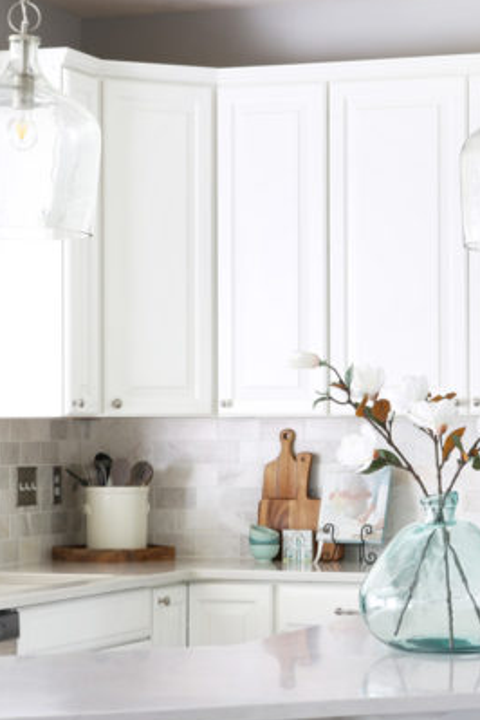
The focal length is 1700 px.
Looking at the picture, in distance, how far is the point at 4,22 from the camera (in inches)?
222

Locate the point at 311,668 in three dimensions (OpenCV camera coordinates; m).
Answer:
(0.12, 0.52, 2.87)

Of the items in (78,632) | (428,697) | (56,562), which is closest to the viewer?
(428,697)

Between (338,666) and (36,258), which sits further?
(36,258)

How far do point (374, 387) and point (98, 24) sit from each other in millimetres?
3439

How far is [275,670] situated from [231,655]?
0.68ft

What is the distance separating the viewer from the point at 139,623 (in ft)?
17.0

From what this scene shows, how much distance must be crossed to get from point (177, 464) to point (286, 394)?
2.26ft

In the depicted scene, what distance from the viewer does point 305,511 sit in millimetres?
5811

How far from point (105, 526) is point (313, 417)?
80 cm

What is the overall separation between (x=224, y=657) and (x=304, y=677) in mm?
287

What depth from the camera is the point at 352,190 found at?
545 centimetres

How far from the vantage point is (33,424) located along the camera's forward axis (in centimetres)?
579

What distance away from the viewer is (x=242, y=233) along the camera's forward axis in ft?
18.3

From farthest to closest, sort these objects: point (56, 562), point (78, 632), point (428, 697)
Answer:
point (56, 562) → point (78, 632) → point (428, 697)

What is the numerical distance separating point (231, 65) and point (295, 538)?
167cm

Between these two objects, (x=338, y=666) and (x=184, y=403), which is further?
(x=184, y=403)

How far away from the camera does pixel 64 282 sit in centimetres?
537

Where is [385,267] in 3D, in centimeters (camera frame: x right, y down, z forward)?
(46, -29, 541)

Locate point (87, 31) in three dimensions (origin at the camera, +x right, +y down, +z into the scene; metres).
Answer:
(-0.55, -1.18, 6.17)

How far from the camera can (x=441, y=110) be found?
5.37 metres

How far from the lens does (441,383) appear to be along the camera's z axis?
5359 mm
